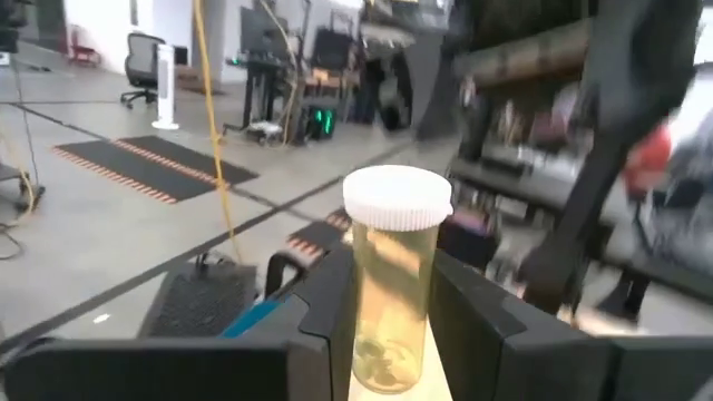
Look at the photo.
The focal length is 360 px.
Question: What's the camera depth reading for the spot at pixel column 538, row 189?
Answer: Somewhere near 0.94 meters.

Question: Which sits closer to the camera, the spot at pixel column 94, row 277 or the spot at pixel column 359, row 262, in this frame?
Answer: The spot at pixel column 359, row 262 is in front.

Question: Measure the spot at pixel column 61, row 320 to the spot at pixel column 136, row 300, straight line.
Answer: My estimate is 0.27 meters.

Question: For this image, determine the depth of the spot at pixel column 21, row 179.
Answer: It's about 2.22 meters away.

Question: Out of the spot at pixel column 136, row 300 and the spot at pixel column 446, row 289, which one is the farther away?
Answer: It's the spot at pixel column 136, row 300.

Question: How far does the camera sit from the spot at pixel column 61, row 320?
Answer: 1.45 meters, roughly.

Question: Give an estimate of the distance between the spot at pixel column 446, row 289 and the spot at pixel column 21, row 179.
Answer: Looks like 3.01 meters.

